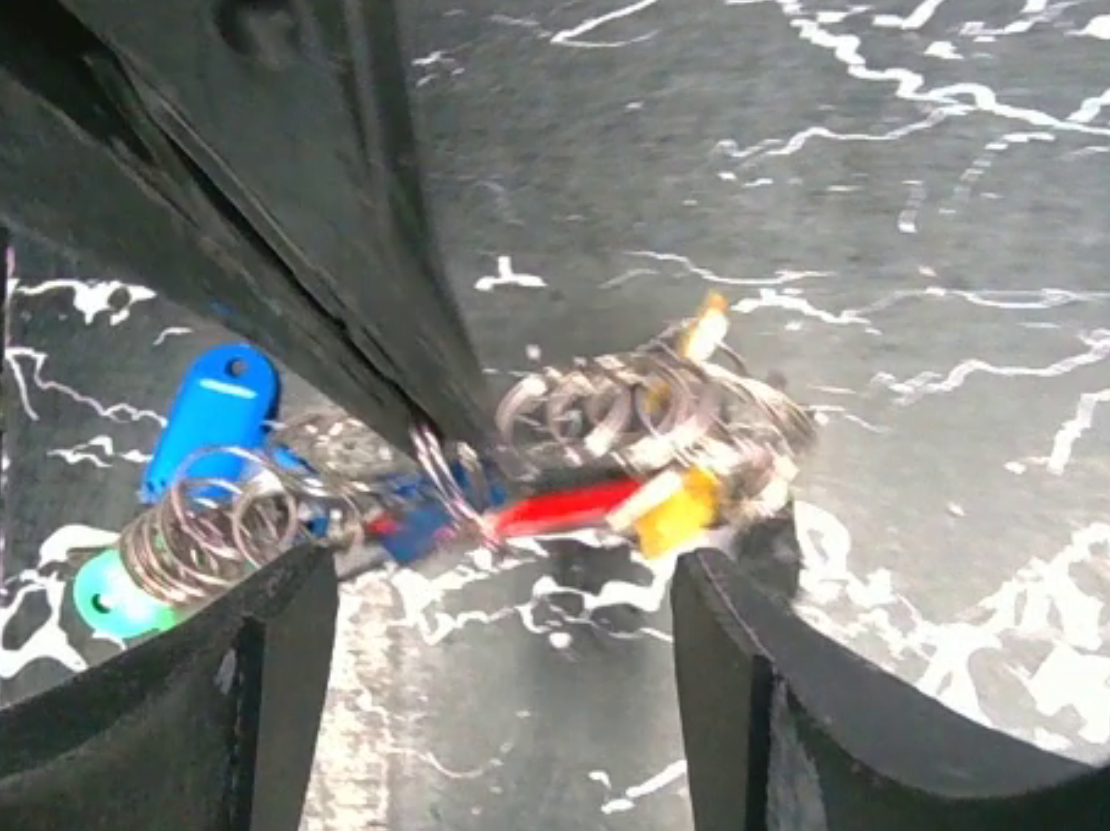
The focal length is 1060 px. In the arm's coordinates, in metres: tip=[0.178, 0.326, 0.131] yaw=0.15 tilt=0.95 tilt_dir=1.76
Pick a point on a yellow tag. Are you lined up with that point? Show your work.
Yellow tag: at (678, 519)
Spot straight below the gripper: (542, 551)
Gap right in the picture ~ 0.028 m
Gap up in the picture ~ 0.008 m
Picture right, in the arm's axes = (cos(yaw), sin(yaw)) = (cos(0.15), sin(0.15)) = (0.989, 0.149)
Picture up, in the arm's axes = (-sin(yaw), cos(yaw)) = (-0.149, 0.989)
Move = gap right * picture right + gap up * picture up = 0.028 * (0.989, 0.149) + 0.008 * (-0.149, 0.989) = (0.027, 0.012) m
New position = tip + move = (0.178, 0.326) + (0.027, 0.012) = (0.205, 0.338) m
Length of the move = sqrt(0.027**2 + 0.012**2) = 0.030 m
Lined up (within 0.02 m)? 0.030 >= 0.02, so no
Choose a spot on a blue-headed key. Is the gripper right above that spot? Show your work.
Blue-headed key: at (226, 406)
Spot straight below the gripper: (542, 551)
Gap right in the picture ~ -0.077 m
Gap up in the picture ~ 0.036 m
Picture right, in the arm's axes = (cos(yaw), sin(yaw)) = (cos(0.15), sin(0.15)) = (0.989, 0.149)
Picture up, in the arm's axes = (-sin(yaw), cos(yaw)) = (-0.149, 0.989)
Move = gap right * picture right + gap up * picture up = -0.077 * (0.989, 0.149) + 0.036 * (-0.149, 0.989) = (-0.082, 0.024) m
New position = tip + move = (0.178, 0.326) + (-0.082, 0.024) = (0.096, 0.350) m
Length of the move = sqrt((-0.082)**2 + 0.024**2) = 0.085 m
Lined up (within 0.02 m)? 0.085 >= 0.02, so no
